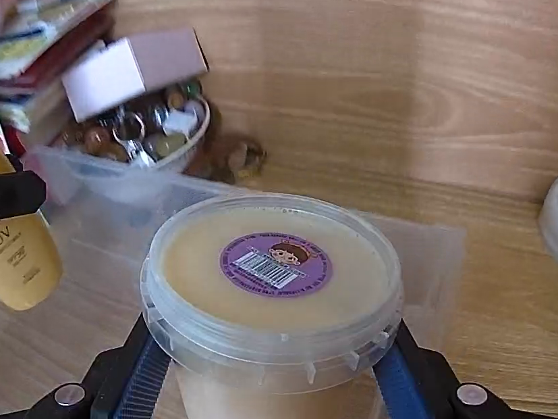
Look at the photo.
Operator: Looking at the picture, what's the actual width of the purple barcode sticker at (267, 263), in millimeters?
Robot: 27 millimeters.
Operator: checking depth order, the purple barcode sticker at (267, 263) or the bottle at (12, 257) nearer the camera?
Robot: The purple barcode sticker.
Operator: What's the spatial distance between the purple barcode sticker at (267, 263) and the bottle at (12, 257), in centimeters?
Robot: 12.7 centimeters.
